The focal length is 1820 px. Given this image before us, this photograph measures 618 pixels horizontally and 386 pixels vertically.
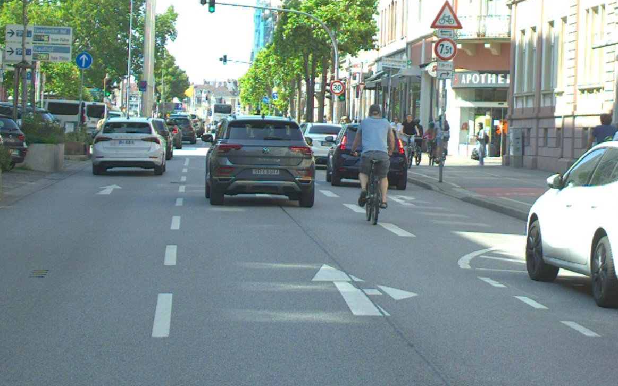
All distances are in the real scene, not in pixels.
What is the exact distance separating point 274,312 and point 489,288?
333 cm

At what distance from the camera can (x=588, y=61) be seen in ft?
175

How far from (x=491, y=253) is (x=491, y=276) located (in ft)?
11.1

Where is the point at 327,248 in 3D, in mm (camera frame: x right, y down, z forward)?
(210, 629, 20940)

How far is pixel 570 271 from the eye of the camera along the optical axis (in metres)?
18.1

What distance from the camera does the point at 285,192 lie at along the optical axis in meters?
30.3

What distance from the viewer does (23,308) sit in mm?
14458

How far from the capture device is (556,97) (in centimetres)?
5865

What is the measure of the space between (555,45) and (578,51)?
2.92 meters

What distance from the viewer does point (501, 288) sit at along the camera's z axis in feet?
55.5

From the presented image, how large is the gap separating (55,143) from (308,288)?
101 ft

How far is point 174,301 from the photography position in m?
14.9

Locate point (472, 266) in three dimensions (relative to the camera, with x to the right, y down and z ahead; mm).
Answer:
(1761, 786, 19636)

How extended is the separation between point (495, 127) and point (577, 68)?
12.0 meters

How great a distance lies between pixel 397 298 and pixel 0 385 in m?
5.64

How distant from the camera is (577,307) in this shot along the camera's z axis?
15643 mm

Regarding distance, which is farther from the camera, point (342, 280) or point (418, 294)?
point (342, 280)

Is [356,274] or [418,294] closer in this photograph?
[418,294]

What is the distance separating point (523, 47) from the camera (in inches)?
2998

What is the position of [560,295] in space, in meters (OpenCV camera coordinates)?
(2.32, 0.94, 16.76)
